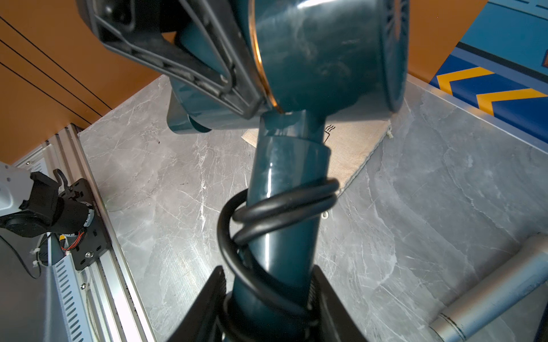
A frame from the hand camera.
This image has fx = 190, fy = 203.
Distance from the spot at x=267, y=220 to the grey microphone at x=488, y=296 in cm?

38.0

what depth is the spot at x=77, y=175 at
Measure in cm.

48.2

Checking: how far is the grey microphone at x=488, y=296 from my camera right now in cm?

25.6

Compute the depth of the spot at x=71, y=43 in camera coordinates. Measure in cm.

46.8

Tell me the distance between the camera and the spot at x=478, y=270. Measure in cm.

29.1

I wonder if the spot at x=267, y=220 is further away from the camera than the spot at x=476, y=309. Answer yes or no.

no

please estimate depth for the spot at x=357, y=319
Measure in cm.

28.9

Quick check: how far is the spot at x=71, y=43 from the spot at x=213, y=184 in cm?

48.5

